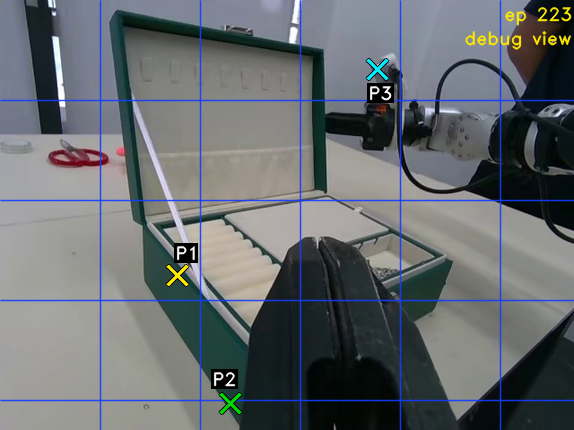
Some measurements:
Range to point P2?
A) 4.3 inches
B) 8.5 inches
B
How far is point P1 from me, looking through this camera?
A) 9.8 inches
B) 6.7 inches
A
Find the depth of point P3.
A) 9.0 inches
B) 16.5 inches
B
